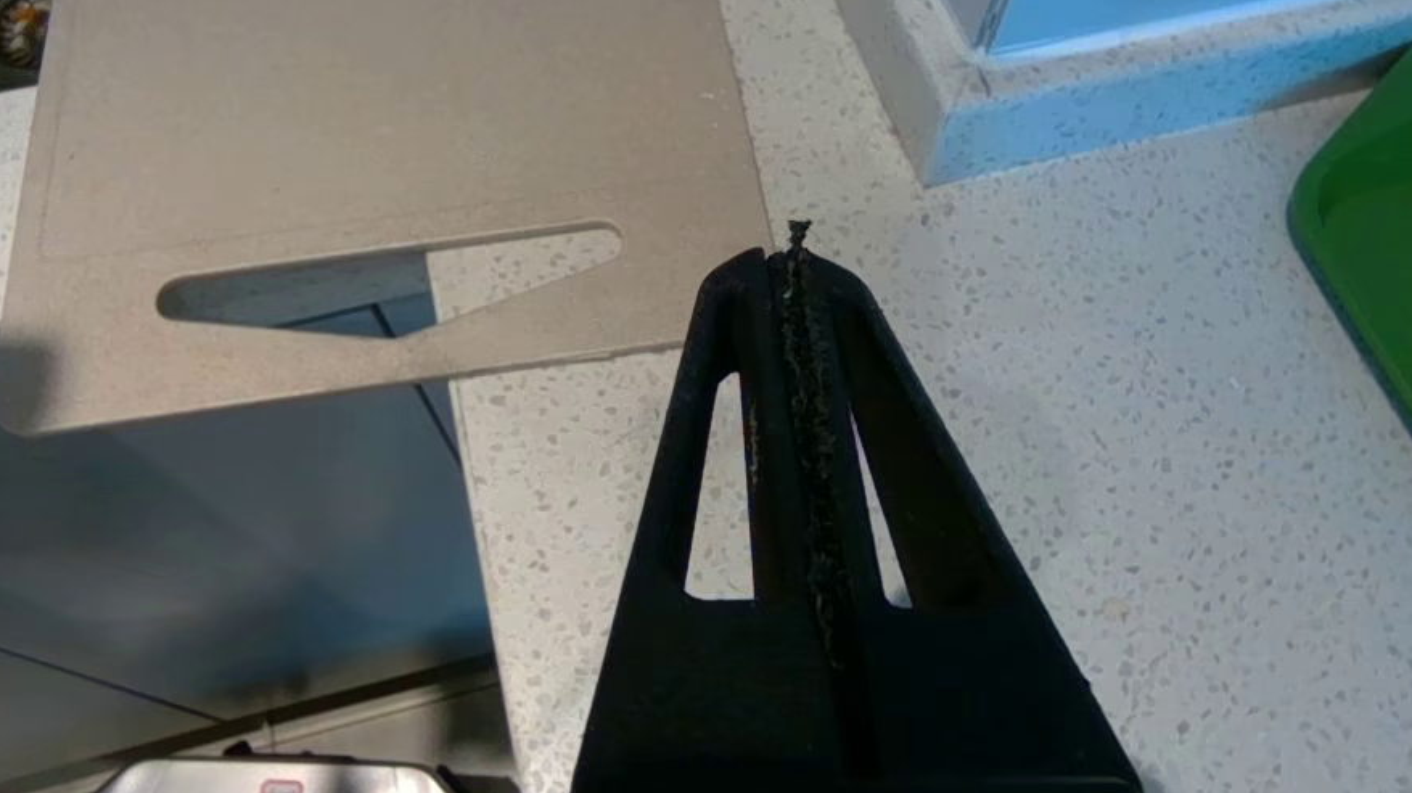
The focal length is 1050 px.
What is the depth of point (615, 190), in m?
0.338
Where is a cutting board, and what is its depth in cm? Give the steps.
Location: (389, 58)
Endpoints: (41, 90), (716, 0)
Apparent size = sqrt((716 - 41)^2 + (90 - 0)^2) = 681 px
True size ≈ 24.3 cm
Depth = focal length * true size / apparent size = 1050 * 24.3 / 681 = 37.5 cm
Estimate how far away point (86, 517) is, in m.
0.487
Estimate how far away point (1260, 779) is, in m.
0.258
